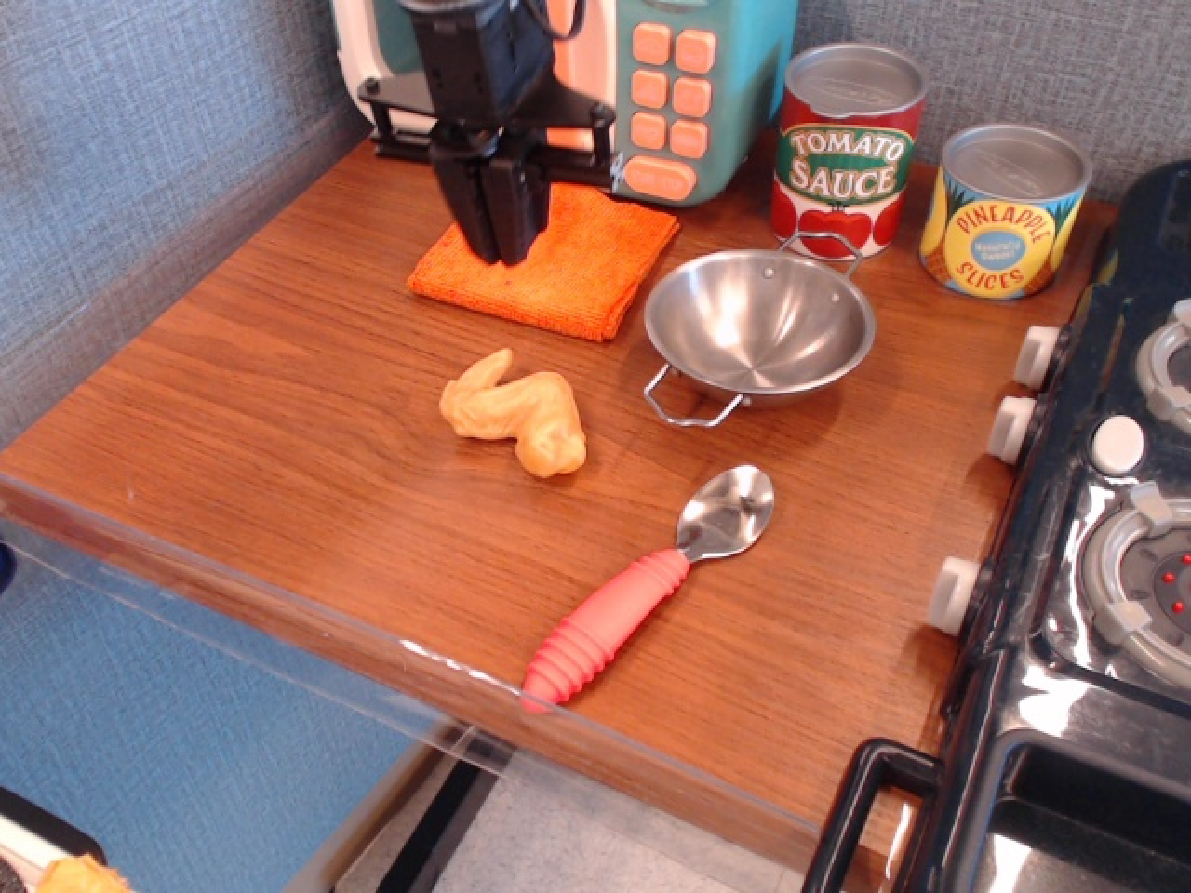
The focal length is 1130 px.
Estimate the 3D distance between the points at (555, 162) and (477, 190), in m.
0.04
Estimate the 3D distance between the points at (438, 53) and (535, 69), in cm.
4.0
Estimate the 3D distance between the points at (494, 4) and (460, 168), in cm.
6.7
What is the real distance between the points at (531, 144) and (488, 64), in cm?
3.6
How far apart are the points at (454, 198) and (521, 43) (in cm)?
6.3
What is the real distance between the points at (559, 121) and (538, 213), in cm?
5.9
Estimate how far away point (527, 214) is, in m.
0.42
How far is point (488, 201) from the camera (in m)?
0.44
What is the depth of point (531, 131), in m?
0.41
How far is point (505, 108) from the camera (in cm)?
39.5
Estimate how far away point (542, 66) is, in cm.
41.2
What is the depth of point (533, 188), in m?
0.41
